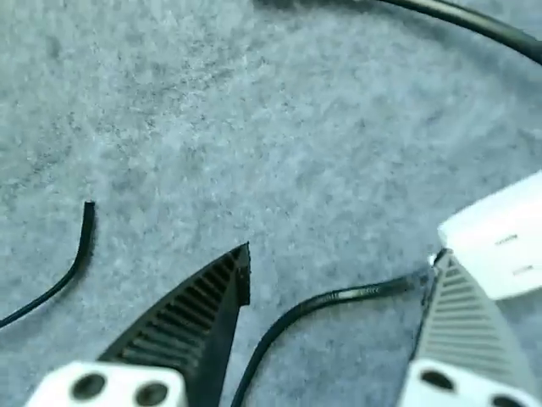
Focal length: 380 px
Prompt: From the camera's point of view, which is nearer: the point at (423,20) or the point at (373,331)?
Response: Of the point at (423,20) and the point at (373,331), the one in front from the camera's view is the point at (423,20).

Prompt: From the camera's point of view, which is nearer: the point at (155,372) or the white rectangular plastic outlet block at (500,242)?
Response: Of the point at (155,372) and the white rectangular plastic outlet block at (500,242), the one in front from the camera's view is the point at (155,372).

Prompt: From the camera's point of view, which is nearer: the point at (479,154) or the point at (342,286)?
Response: Of the point at (479,154) and the point at (342,286), the one in front from the camera's view is the point at (479,154).

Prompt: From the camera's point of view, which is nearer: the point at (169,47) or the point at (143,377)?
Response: Of the point at (169,47) and the point at (143,377), the one in front from the camera's view is the point at (143,377).

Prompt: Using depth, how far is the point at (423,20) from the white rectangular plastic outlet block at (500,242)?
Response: The distance separating the point at (423,20) and the white rectangular plastic outlet block at (500,242) is roughly 8.3 cm.

